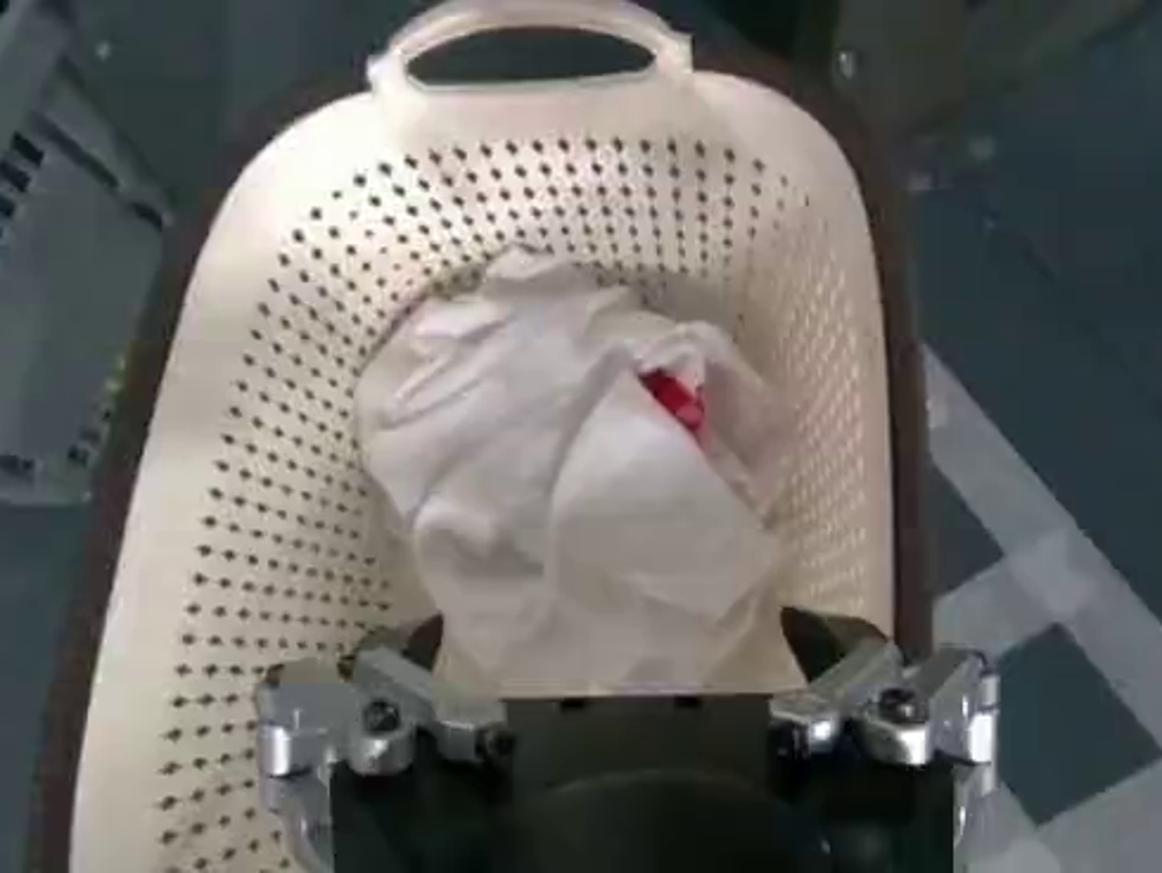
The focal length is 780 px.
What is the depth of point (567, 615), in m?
0.394
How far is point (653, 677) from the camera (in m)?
0.391
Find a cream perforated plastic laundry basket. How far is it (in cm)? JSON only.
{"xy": [660, 174], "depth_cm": 36.2}
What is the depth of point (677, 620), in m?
0.391
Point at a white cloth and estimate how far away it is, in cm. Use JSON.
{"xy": [575, 523], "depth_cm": 39.2}
